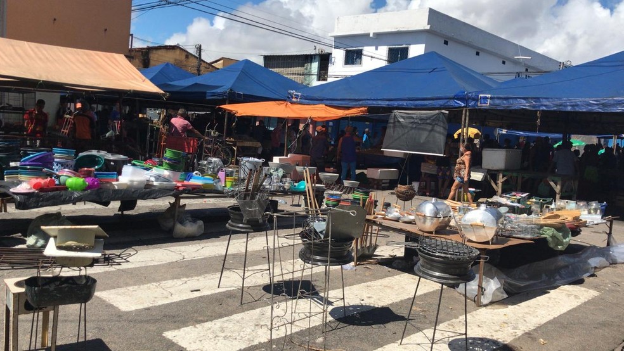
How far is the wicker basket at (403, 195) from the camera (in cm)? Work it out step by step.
Edges: (394, 190), (416, 194)
True span ~ 41.0 cm
Span in pixels = sqrt((416 - 394)**2 + (194 - 190)**2) = 22 px
Focal length ~ 490 px
Distance from the camera = focal length * true span / span in pixels = 490 * 41.0 / 22 = 913.2 cm
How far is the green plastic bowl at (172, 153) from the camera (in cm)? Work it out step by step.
Edges: (164, 152), (183, 155)
True span ~ 32.6 cm
Span in pixels = sqrt((183 - 164)**2 + (155 - 152)**2) = 19 px
Distance from the camera = focal length * true span / span in pixels = 490 * 32.6 / 19 = 840.7 cm
